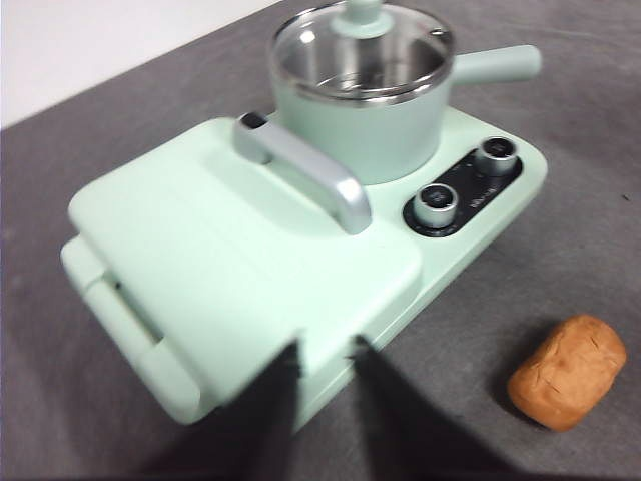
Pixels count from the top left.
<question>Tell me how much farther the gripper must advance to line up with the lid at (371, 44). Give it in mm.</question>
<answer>304 millimeters.</answer>
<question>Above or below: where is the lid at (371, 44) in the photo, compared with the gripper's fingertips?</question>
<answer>Above.</answer>
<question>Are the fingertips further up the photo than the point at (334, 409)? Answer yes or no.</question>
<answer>Yes.</answer>
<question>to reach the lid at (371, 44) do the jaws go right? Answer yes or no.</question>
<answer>Yes.</answer>
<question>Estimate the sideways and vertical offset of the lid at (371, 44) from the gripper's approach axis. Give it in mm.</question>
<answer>34 millimeters to the right; 91 millimeters up.</answer>
